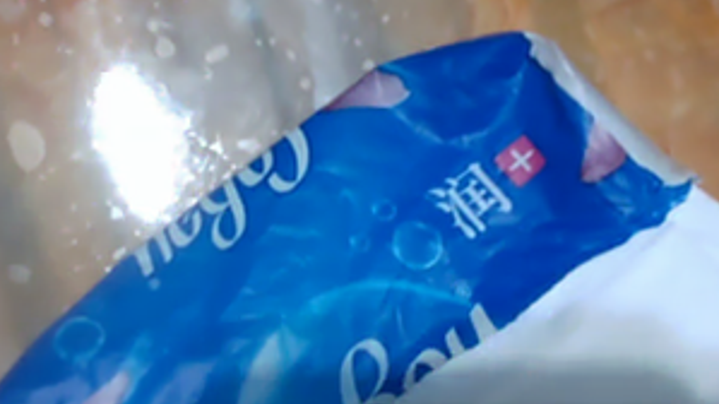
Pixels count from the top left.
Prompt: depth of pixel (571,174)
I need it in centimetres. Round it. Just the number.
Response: 22

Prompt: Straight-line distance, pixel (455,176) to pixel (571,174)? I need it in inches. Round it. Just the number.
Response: 1

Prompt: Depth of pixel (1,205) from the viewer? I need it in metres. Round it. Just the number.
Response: 0.24

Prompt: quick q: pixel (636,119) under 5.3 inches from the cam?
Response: No.

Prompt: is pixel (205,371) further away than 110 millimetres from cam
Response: Yes.

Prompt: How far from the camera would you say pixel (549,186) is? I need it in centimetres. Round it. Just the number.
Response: 22

